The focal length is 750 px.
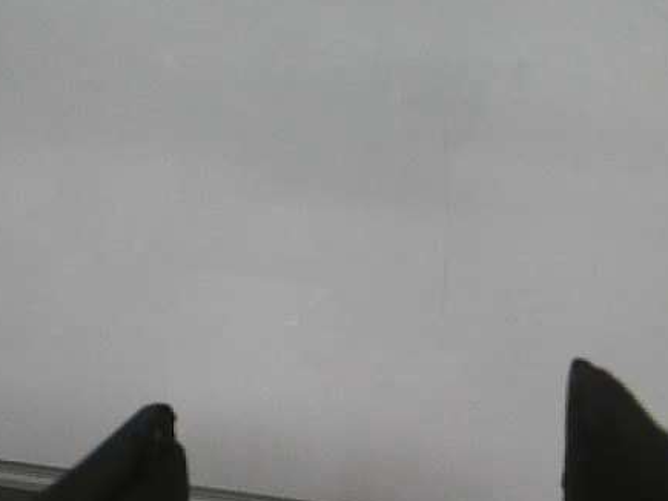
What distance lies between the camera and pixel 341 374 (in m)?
0.38

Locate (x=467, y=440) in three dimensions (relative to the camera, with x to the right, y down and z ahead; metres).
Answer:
(0.069, 0.098, 0.388)

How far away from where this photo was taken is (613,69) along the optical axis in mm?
296

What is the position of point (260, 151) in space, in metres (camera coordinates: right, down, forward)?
(-0.032, -0.043, 0.330)

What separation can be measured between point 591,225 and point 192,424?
0.23 m

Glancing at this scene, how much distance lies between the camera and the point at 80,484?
89 millimetres

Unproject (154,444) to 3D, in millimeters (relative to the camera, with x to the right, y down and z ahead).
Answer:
(-23, 25, 100)

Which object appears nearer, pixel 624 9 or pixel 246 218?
pixel 624 9

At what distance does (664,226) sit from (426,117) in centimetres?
11.4

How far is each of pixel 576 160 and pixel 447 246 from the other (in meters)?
0.07

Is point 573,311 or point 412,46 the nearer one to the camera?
point 412,46

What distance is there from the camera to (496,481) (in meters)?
0.40

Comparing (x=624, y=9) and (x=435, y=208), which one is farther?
(x=435, y=208)

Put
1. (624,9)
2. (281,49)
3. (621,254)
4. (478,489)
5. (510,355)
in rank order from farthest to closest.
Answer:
(478,489), (510,355), (621,254), (281,49), (624,9)

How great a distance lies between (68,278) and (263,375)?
105 mm

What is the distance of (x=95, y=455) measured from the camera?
0.10 meters

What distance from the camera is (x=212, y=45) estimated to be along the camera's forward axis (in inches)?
12.24

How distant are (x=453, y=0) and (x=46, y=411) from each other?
0.963 ft

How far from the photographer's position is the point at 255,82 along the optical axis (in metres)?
0.32

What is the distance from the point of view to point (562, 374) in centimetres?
36.4

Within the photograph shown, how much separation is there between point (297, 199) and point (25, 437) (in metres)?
0.21

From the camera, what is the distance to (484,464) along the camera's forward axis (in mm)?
394

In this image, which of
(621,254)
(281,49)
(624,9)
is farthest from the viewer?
(621,254)
